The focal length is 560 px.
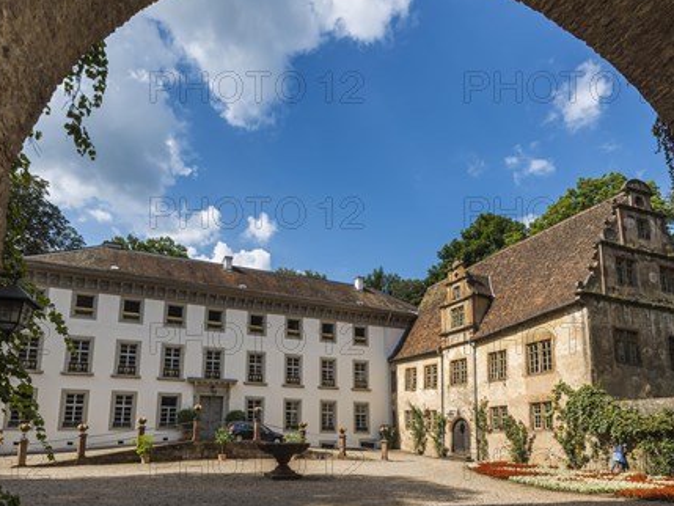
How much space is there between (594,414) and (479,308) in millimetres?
8908

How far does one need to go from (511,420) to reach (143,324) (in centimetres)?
1750

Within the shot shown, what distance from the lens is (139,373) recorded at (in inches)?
1049

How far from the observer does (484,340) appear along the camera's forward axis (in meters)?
25.5

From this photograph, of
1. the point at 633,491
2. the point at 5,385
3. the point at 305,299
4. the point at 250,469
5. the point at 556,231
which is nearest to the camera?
the point at 5,385

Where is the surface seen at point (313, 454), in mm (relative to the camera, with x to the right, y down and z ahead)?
(-1046, 8759, 24070)

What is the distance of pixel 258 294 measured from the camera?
3020 cm

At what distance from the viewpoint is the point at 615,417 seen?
1794 centimetres

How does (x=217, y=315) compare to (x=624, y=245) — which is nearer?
(x=624, y=245)

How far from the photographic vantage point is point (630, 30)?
23.7ft

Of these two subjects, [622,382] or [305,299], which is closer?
[622,382]

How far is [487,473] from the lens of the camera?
17.7m

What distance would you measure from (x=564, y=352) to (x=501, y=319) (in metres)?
4.28

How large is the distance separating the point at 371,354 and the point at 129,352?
13.9 meters

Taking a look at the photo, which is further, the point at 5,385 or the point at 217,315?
the point at 217,315

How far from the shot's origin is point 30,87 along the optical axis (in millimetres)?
4549

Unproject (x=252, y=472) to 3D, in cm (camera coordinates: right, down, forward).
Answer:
(-273, 702, 1765)

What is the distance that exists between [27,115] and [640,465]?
18.6 metres

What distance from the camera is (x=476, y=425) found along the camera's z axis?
24927 millimetres

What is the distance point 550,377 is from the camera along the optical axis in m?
21.2

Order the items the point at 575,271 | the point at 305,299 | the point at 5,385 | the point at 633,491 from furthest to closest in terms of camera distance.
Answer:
the point at 305,299 → the point at 575,271 → the point at 633,491 → the point at 5,385

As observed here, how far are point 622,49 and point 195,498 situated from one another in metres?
11.0

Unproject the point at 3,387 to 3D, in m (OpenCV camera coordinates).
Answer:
(-2.84, 1.14, 4.57)
